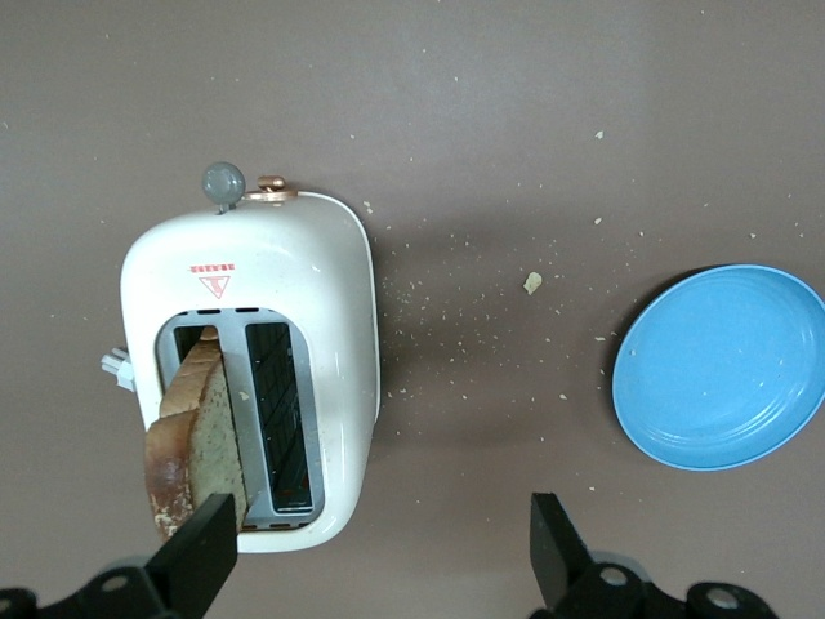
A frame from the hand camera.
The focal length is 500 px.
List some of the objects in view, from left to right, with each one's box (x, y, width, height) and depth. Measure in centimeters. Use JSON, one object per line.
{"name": "white toaster", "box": [103, 164, 276, 388], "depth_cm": 27.2}
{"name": "bread slice", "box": [144, 328, 104, 212], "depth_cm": 23.5}
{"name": "bread crumb", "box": [523, 272, 20, 23], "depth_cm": 43.8}
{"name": "blue plastic plate", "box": [612, 264, 213, 207], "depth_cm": 45.9}

